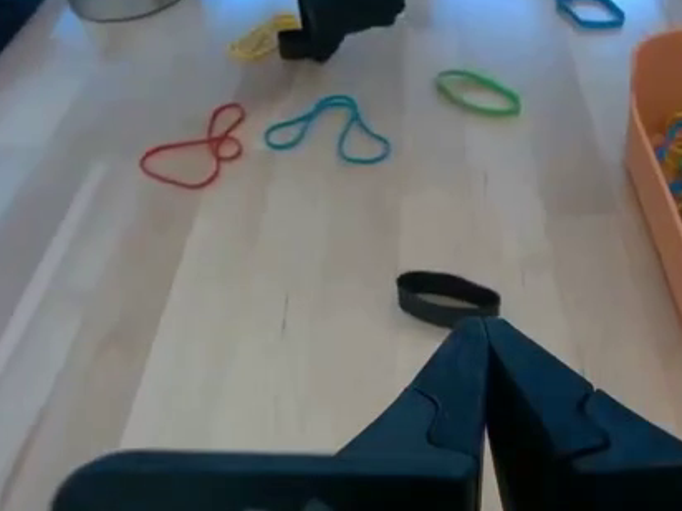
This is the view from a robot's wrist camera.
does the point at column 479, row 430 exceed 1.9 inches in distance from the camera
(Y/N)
Y

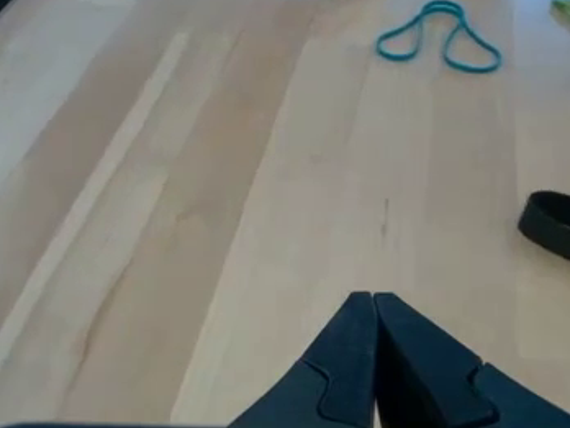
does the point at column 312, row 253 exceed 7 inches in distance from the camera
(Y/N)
Y

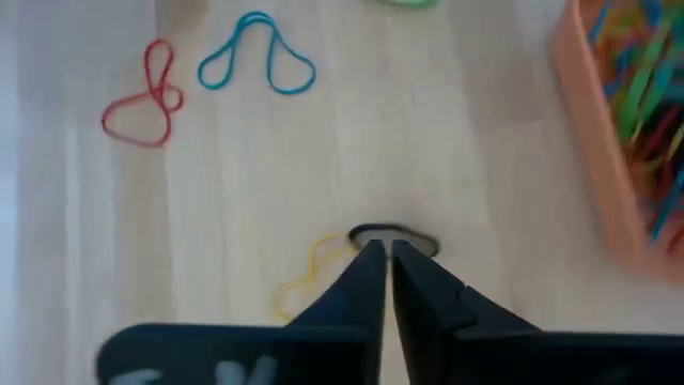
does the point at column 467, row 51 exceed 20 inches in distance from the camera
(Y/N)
N

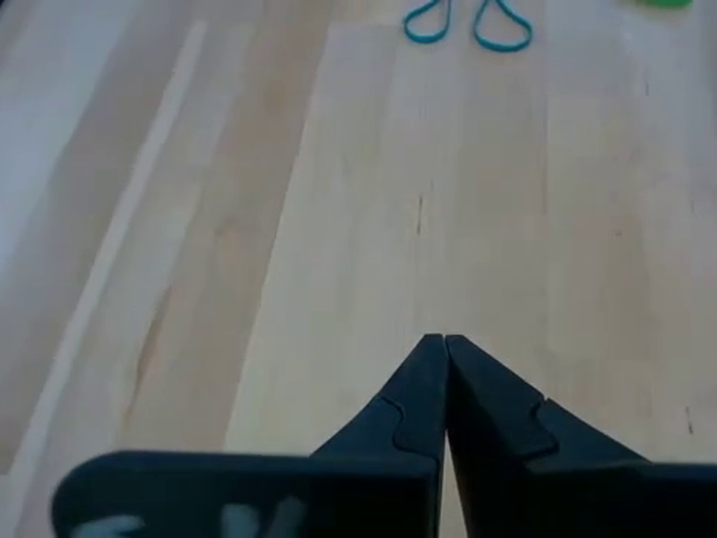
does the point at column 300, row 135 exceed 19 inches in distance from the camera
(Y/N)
N

